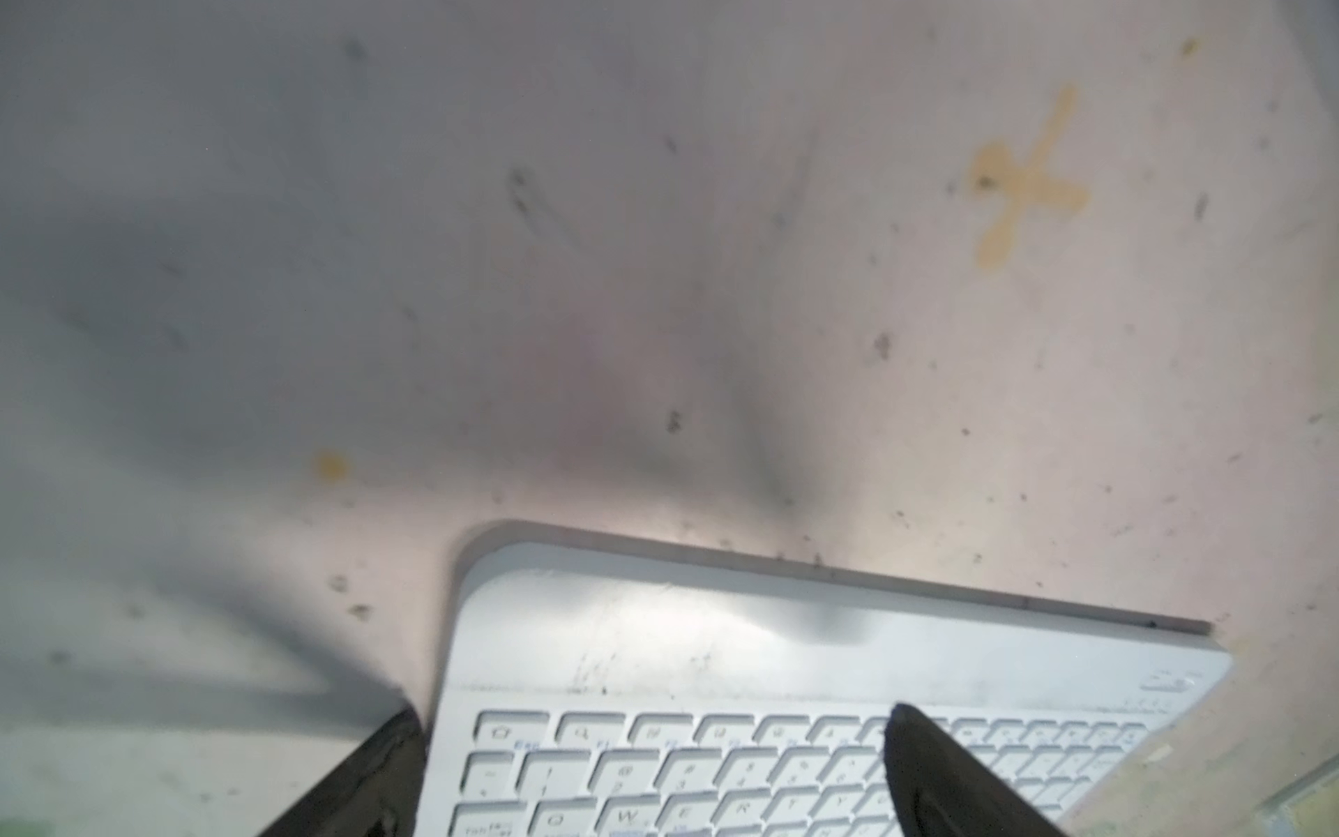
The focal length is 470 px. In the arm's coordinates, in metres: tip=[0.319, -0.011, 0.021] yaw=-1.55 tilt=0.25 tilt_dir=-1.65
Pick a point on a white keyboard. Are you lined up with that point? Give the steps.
White keyboard: at (681, 695)
Spot straight below the gripper: (649, 684)
Gap right in the image ≈ 0.008 m
Gap up in the image ≈ -0.005 m
Image right, in the arm's axes = (cos(yaw), sin(yaw)) = (cos(-1.55), sin(-1.55)) = (0.021, -1.000)
Image up, in the arm's axes = (-sin(yaw), cos(yaw)) = (1.000, 0.021)
Move = gap right × image right + gap up × image up = 0.008 × (0.021, -1.000) + (-0.005) × (1.000, 0.021) = (-0.005, -0.008) m
Goal = tip + move = (0.319, -0.011) + (-0.005, -0.008) = (0.314, -0.019) m
Distance to move = √((-0.005)² + (-0.008)²) = 0.009 m
Lined up (within 0.02 m)? 0.009 < 0.02, so yes
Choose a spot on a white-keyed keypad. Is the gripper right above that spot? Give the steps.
White-keyed keypad: at (560, 774)
Spot straight below the gripper: (649, 684)
Gap right in the image ≈ -0.020 m
Gap up in the image ≈ -0.023 m
Image right, in the arm's axes = (cos(yaw), sin(yaw)) = (cos(-1.55), sin(-1.55)) = (0.021, -1.000)
Image up, in the arm's axes = (-sin(yaw), cos(yaw)) = (1.000, 0.021)
Move = gap right × image right + gap up × image up = -0.020 × (0.021, -1.000) + (-0.023) × (1.000, 0.021) = (-0.023, 0.020) m
Goal = tip + move = (0.319, -0.011) + (-0.023, 0.020) = (0.296, 0.009) m
Distance to move = √((-0.023)² + 0.020²) = 0.030 m
Lined up (within 0.02 m)? 0.030 ≥ 0.02, so no
